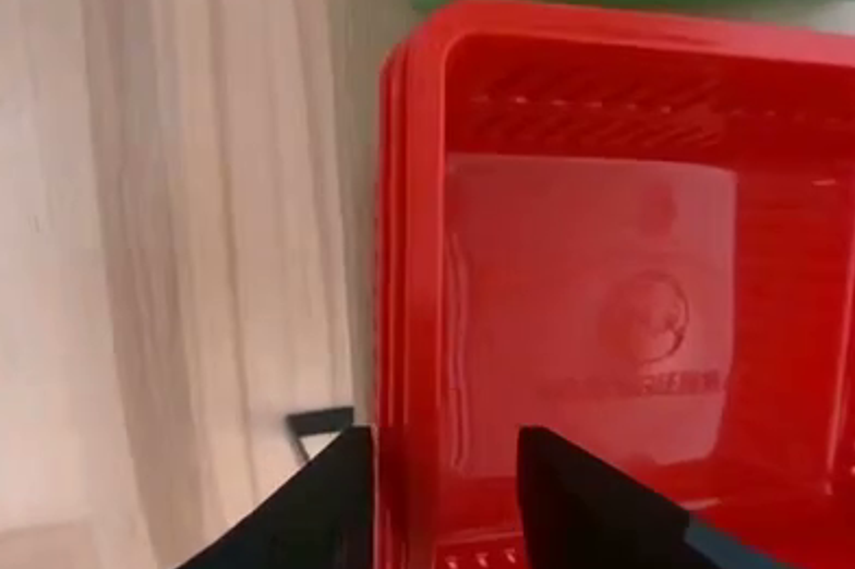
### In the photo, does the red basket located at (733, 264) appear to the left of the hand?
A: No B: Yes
A

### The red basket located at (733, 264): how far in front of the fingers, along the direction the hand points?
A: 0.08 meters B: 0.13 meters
B

